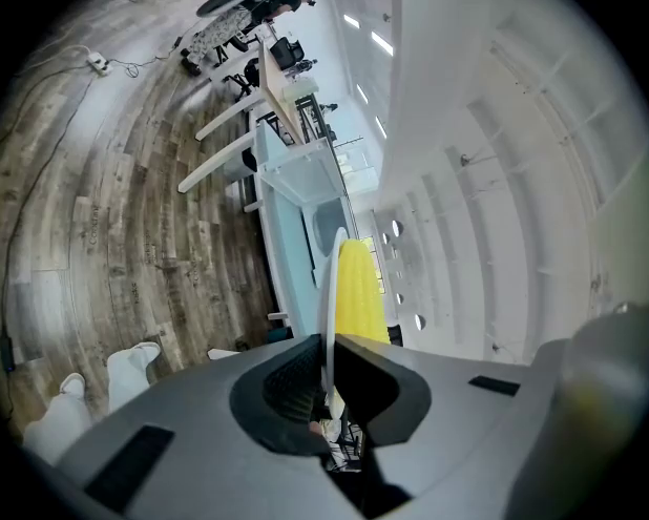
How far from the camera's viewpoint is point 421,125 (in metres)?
2.303

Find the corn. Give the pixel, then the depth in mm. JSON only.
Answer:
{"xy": [359, 294], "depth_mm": 113}

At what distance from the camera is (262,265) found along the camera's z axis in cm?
159.8

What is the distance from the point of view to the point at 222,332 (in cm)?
95.2

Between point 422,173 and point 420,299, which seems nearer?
point 422,173

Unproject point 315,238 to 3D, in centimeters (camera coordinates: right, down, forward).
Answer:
(-4.6, -10.8, 80.4)

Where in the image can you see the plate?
(330, 298)

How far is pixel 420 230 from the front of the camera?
564.6cm

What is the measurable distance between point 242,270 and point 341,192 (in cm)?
107.5

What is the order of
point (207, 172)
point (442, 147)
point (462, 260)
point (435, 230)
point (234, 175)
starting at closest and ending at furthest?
point (207, 172) < point (234, 175) < point (442, 147) < point (462, 260) < point (435, 230)

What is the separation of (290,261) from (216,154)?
0.748 metres

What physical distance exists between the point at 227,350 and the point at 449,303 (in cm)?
608.9

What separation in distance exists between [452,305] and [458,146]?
463.5cm

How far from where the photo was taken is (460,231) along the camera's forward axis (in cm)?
345.0

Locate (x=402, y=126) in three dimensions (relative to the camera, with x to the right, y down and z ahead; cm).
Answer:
(152.2, -262.9, 237.6)

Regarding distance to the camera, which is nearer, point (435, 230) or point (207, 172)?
point (207, 172)

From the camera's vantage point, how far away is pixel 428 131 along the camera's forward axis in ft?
8.096

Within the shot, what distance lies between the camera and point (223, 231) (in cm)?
116.8

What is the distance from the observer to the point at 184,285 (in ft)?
2.551
